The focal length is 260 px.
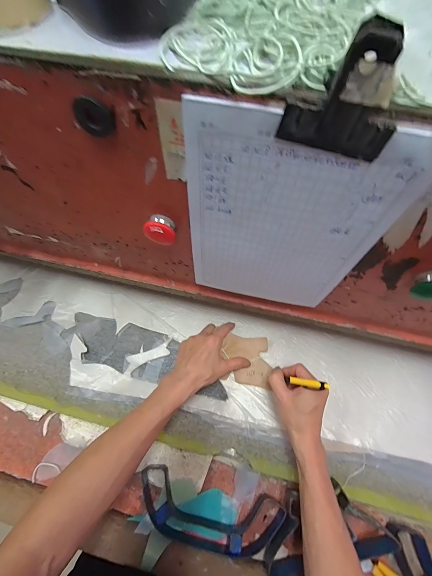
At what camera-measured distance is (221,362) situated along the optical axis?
456mm

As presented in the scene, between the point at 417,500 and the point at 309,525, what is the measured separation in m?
0.216

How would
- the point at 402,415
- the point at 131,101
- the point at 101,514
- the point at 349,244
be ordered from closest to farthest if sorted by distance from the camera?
the point at 131,101 → the point at 349,244 → the point at 101,514 → the point at 402,415

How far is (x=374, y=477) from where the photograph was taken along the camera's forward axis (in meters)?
0.427

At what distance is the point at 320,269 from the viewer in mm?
312

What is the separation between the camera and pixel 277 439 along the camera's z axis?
450 millimetres

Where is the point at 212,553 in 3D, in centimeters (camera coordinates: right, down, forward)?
(-0.5, 41.0, 39.7)

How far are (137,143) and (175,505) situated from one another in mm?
521

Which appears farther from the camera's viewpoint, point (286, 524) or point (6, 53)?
point (286, 524)

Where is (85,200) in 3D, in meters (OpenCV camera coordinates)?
(-0.160, -0.108, 0.315)

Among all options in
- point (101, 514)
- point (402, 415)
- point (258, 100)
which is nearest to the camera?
point (258, 100)

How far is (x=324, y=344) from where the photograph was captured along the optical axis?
0.514m

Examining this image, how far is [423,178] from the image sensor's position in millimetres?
190

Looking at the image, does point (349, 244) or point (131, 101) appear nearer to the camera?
point (131, 101)

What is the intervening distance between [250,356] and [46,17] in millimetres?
510

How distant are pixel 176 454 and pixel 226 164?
474mm

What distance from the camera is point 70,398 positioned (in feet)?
1.538

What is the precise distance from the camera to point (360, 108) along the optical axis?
0.540ft

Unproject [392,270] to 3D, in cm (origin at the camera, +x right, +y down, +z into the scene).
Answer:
(20.5, -2.1, 29.8)

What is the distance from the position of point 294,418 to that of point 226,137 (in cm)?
39.2

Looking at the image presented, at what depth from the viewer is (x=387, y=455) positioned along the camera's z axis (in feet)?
1.426

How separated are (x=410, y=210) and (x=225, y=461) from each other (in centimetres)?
46.2

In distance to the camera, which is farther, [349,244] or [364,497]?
[364,497]
